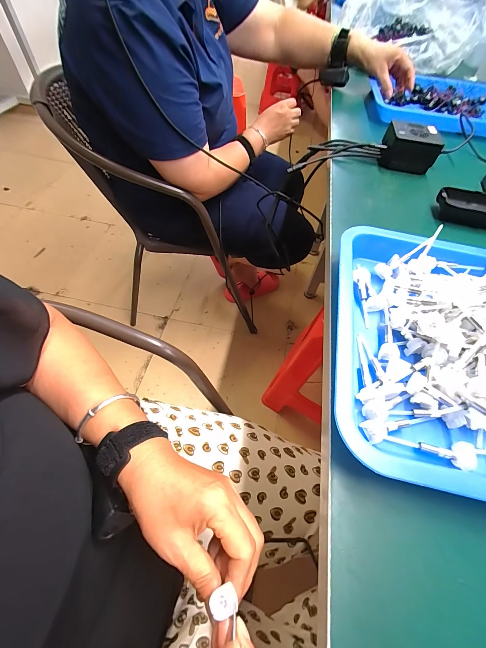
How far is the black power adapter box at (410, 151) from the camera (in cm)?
46.2
